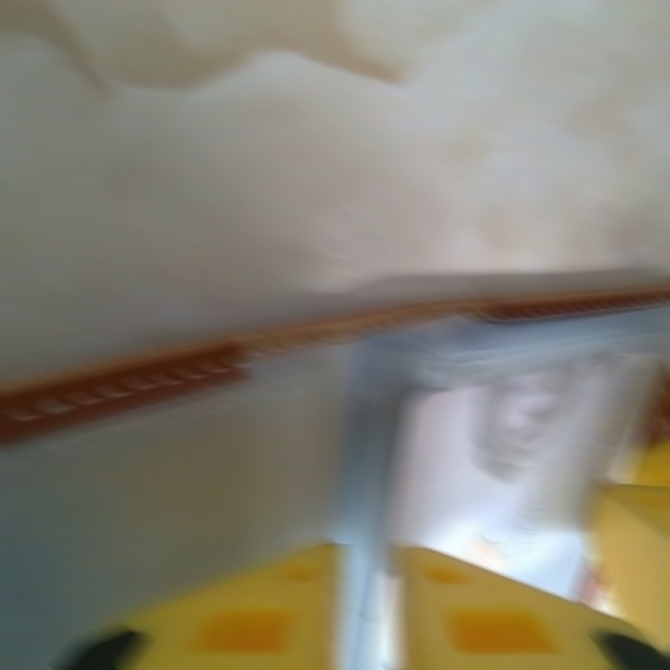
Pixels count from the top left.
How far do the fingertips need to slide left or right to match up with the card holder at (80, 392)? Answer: Left 35 millimeters.
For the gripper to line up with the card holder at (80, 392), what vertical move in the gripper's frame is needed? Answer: Up 38 millimeters.
